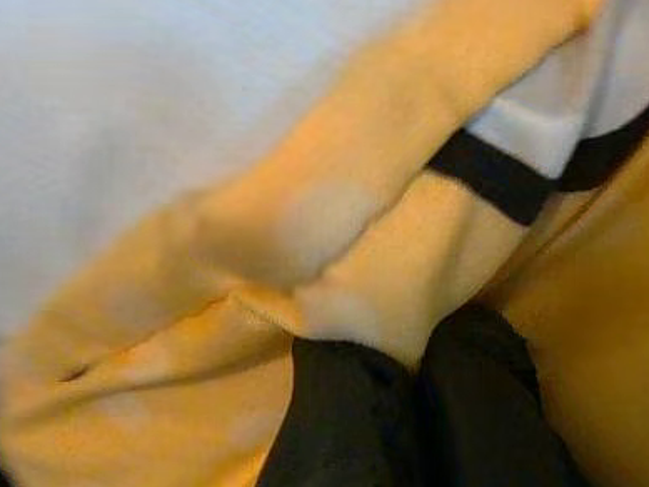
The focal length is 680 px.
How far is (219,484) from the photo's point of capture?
0.10 m

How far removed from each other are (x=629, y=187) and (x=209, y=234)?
49mm

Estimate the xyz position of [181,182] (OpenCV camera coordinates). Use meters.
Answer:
(-0.020, -0.008, 0.094)

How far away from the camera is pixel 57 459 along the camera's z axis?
114mm

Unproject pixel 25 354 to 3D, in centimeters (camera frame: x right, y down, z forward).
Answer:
(-4.8, 1.8, 11.0)

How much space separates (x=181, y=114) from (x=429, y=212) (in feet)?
0.13

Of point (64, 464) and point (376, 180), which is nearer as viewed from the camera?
point (376, 180)

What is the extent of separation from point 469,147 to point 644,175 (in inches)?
0.77

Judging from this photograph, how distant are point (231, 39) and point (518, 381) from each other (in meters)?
0.06

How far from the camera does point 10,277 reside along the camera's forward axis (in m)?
0.12

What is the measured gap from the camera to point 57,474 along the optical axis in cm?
11.5

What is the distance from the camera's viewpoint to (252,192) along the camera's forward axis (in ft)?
0.26

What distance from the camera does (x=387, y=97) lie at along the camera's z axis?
0.07 metres

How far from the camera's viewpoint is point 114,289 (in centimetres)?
9.7

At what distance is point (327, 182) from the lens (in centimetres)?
7.3

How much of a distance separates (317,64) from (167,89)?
2.3 cm

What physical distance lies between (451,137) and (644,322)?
0.03 meters

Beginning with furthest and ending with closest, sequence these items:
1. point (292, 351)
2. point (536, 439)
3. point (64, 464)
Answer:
1. point (64, 464)
2. point (292, 351)
3. point (536, 439)

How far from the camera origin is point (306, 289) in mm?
78

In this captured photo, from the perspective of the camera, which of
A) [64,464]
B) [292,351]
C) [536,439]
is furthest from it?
[64,464]

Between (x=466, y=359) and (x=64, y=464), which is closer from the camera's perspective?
(x=466, y=359)

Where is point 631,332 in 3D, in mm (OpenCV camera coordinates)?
(35, 10, 75)

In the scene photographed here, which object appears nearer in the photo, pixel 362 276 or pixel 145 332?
pixel 362 276
